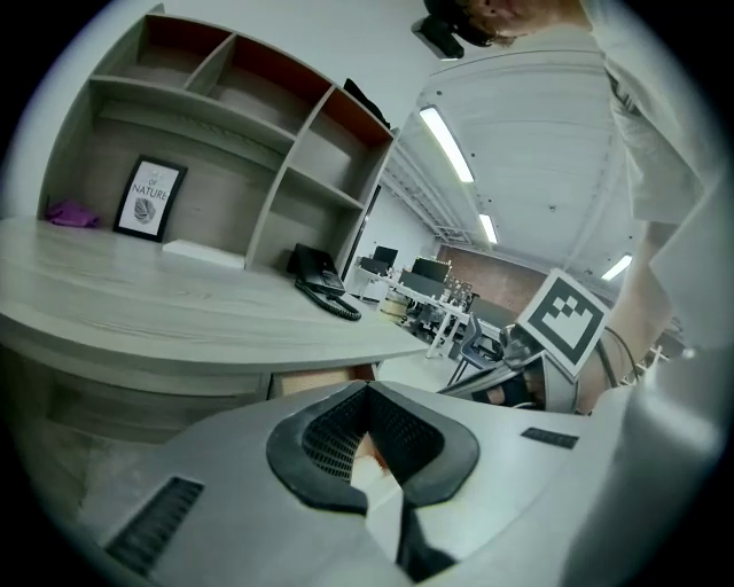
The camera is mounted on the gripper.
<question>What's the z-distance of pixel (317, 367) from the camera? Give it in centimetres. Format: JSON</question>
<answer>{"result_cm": 17.2}</answer>
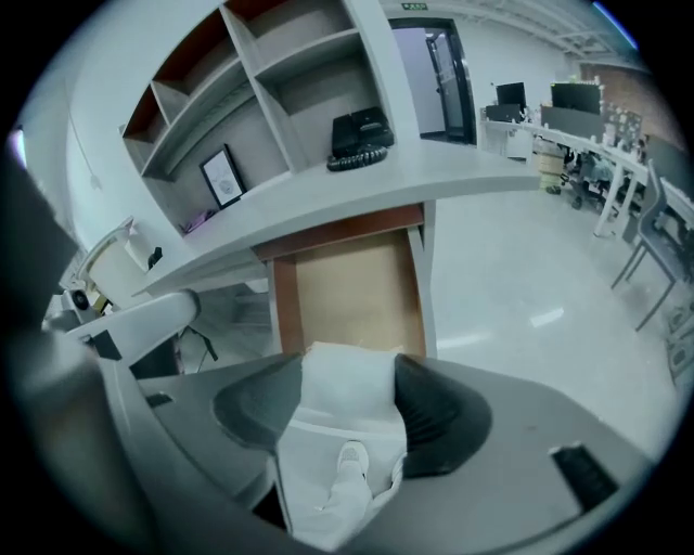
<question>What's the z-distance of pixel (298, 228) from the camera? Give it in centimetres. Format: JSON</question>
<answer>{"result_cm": 12.0}</answer>
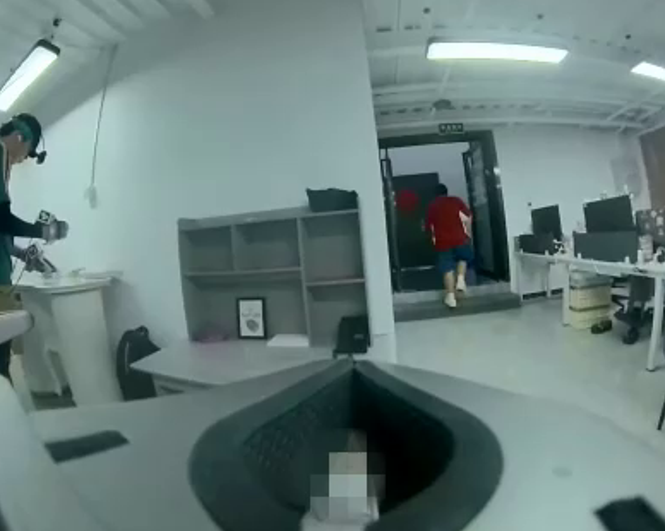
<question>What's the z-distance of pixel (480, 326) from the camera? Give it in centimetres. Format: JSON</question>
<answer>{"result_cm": 285.7}</answer>
